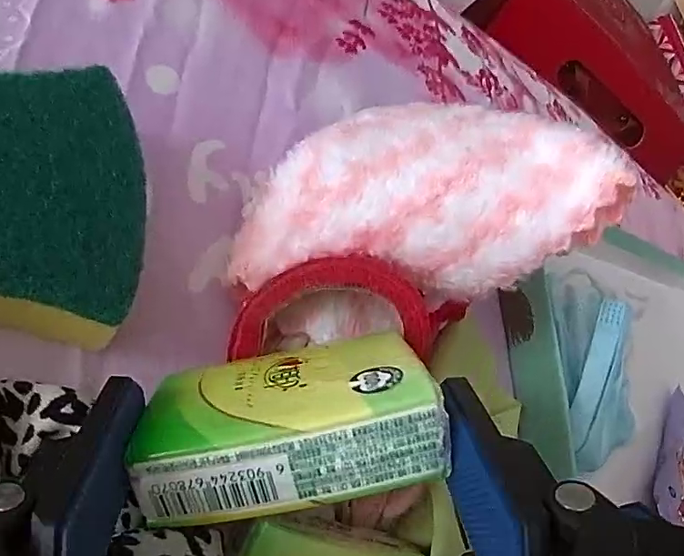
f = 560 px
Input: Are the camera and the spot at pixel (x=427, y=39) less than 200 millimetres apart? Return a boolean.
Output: False
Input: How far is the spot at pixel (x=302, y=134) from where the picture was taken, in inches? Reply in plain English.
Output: Along the camera's viewing axis, the spot at pixel (x=302, y=134) is 8.6 inches out.
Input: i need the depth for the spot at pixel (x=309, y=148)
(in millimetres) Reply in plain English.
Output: The depth of the spot at pixel (x=309, y=148) is 157 millimetres.
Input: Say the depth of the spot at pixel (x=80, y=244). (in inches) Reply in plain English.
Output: Measured from the camera, the spot at pixel (x=80, y=244) is 4.7 inches away.
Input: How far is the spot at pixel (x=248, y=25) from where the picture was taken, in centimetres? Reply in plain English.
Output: The spot at pixel (x=248, y=25) is at a depth of 22.2 centimetres.
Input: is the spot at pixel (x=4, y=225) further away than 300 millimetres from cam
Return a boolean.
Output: False
